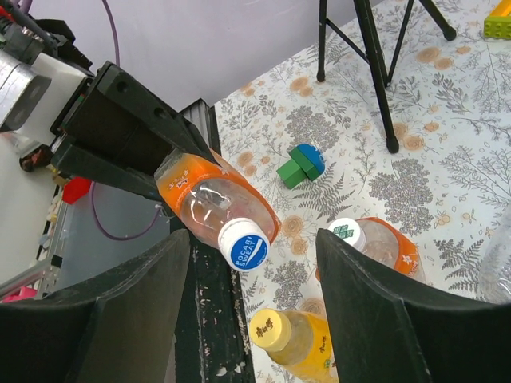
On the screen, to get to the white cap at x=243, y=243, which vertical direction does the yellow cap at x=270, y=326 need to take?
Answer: up
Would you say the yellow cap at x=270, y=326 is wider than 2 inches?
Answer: no
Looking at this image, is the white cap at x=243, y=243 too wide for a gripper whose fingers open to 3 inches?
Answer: no
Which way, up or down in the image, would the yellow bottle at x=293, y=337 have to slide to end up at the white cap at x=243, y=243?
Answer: up
